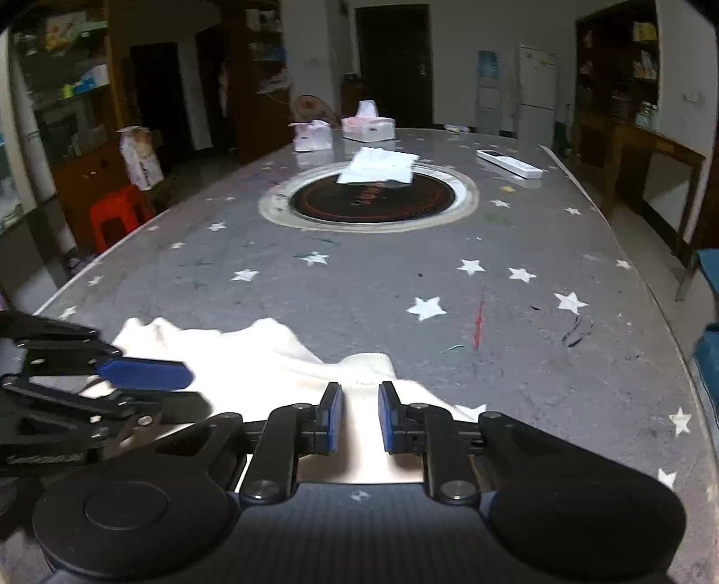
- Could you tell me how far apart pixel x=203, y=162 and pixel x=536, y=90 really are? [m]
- Approximately 4.622 m
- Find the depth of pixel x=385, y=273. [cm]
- Approximately 28.9 cm
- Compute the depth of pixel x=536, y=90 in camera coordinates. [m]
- Approximately 3.055 m
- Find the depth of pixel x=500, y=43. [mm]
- Approximately 3092 mm
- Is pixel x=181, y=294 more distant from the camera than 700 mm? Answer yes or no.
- No
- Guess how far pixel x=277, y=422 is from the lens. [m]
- Approximately 0.090 m
